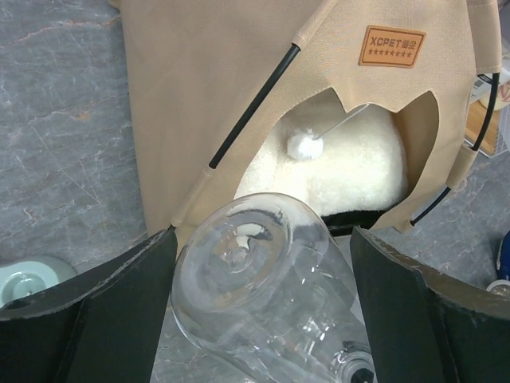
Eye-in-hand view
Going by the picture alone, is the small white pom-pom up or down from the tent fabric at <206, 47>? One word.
down

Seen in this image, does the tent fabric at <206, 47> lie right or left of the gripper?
left

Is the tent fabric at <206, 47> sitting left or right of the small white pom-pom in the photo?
left

